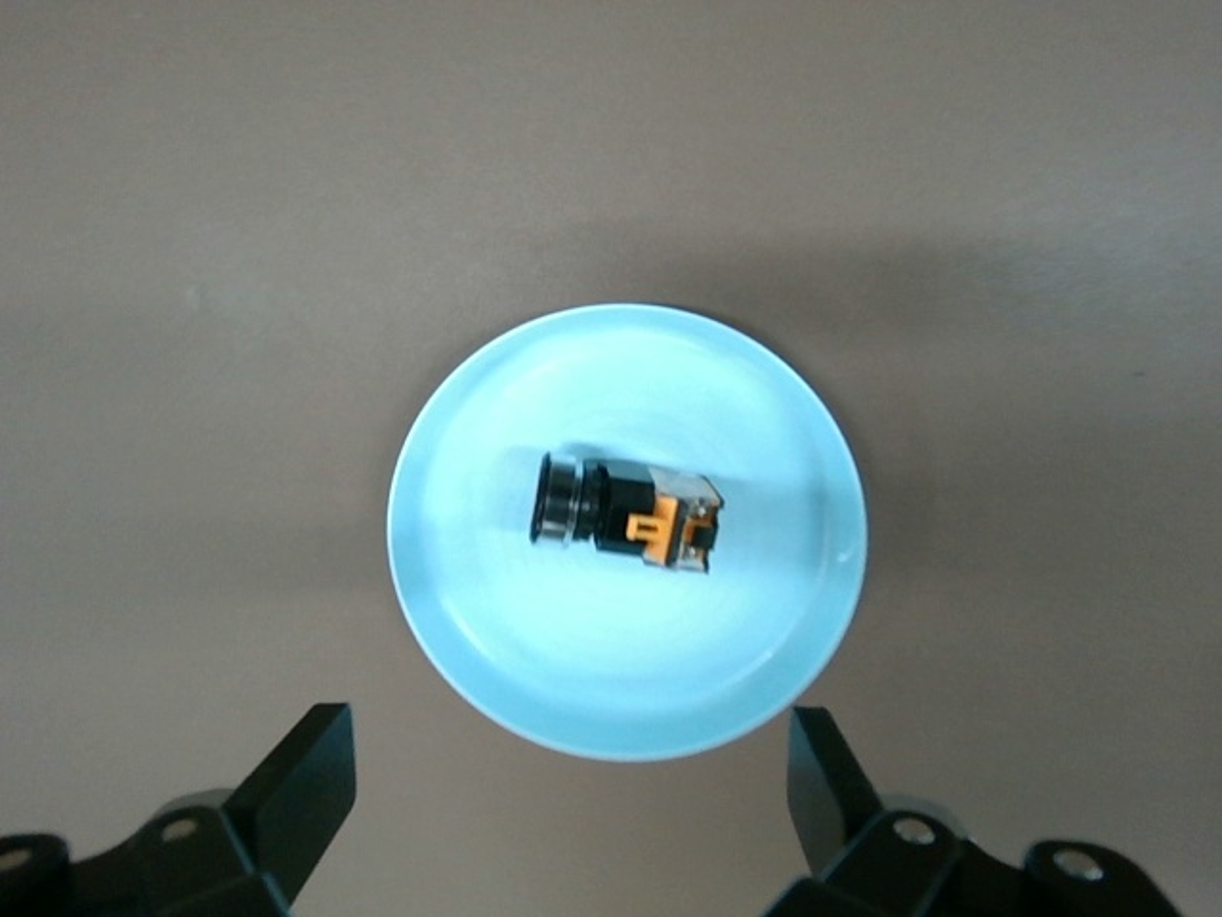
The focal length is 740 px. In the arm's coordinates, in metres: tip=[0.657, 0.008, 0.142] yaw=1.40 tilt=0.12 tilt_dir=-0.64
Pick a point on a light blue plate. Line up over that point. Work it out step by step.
Light blue plate: pixel (596, 654)
Spot straight below the gripper: (610, 553)
Error right in the picture ≈ -0.006 m
Error up in the picture ≈ -0.045 m
Picture right, in the arm's axes = (cos(yaw), sin(yaw)) = (cos(1.40), sin(1.40)) = (0.170, 0.985)
Picture up, in the arm's axes = (-sin(yaw), cos(yaw)) = (-0.985, 0.170)
Move = error right × picture right + error up × picture up = -0.006 × (0.170, 0.985) + (-0.045) × (-0.985, 0.170) = (0.043, -0.014) m
Target = tip + move = (0.657, 0.008) + (0.043, -0.014) = (0.700, -0.006) m
Length of the move = √(0.043² + (-0.014)²) = 0.045 m
Lined up to begin with (within 0.02 m)? 0.045 ≥ 0.02, so no
